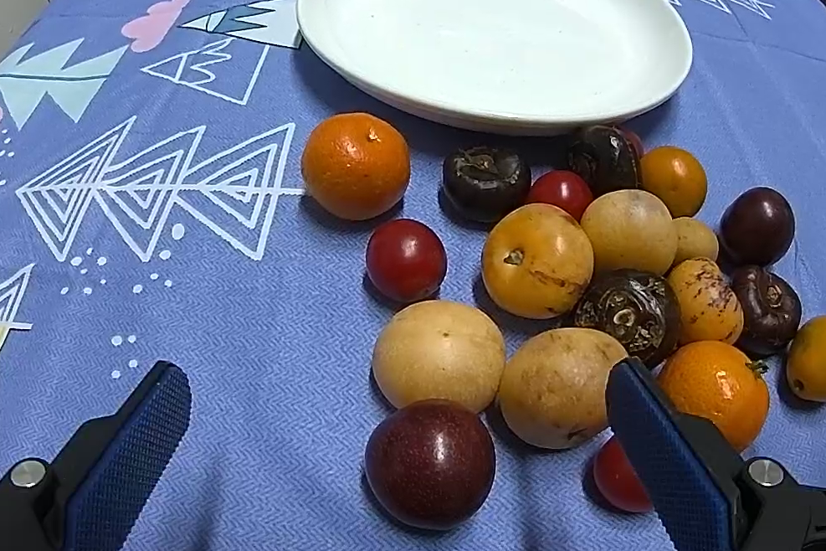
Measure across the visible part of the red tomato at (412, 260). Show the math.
Real size: about 3.1 cm
Opposite edges: (366, 260), (446, 260)
Size in the image = 446 - 366 = 80 px
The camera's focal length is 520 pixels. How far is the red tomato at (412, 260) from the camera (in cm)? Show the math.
Distance from the camera = focal length * real size / size in the image = 520 * 3.1 / 80 = 20.1 cm
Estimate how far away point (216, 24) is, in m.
0.348
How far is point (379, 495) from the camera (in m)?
0.138
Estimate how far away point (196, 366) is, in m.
0.187
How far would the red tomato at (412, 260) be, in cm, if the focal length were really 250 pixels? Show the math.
Distance from the camera = focal length * real size / size in the image = 250 * 3.1 / 80 = 9.7 cm
